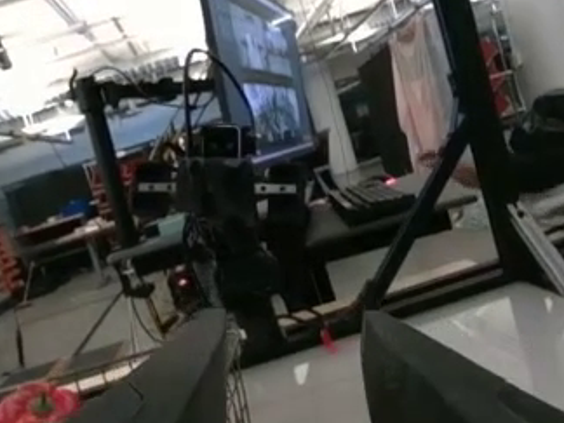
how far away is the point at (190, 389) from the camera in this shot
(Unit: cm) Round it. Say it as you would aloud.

seven centimetres

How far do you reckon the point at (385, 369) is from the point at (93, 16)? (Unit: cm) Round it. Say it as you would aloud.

four hundred seventy-eight centimetres

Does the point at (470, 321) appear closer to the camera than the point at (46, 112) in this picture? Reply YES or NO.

YES

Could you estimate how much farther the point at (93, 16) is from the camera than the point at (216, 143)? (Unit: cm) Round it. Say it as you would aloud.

three hundred seventy-seven centimetres

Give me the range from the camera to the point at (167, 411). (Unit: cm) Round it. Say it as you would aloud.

six centimetres

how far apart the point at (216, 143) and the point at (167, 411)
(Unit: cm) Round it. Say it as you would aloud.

fifty-three centimetres

